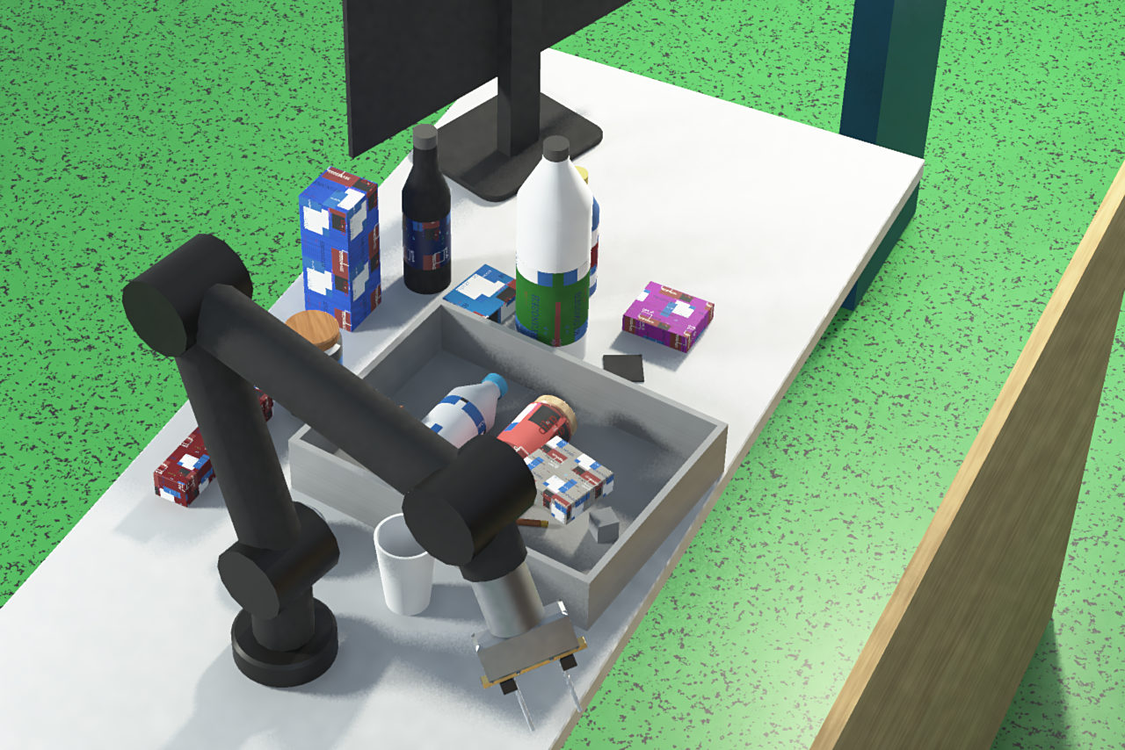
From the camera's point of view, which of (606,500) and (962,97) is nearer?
(606,500)

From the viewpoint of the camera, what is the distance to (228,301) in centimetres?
240.9

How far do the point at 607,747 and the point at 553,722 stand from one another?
0.974 metres

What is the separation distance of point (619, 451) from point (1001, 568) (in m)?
0.533

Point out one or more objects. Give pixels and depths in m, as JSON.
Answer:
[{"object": "bottle", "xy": [554, 252], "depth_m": 2.923}]

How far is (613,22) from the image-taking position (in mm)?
4961

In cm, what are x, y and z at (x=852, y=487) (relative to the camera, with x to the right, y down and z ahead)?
(46.0, 17.9, 400.1)

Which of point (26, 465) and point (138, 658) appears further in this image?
point (26, 465)

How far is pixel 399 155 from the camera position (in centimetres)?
462.4

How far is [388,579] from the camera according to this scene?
8.884 ft

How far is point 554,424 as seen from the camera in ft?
9.482

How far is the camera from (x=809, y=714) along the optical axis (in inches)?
143.67

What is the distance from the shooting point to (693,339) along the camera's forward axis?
10.112ft

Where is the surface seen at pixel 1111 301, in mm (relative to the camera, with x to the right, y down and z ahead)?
(716, -96, 3288)

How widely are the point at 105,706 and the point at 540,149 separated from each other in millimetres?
1069

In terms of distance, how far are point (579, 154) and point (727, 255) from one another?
0.276 metres

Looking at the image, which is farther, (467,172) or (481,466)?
(467,172)

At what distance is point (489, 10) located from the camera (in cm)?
320.5
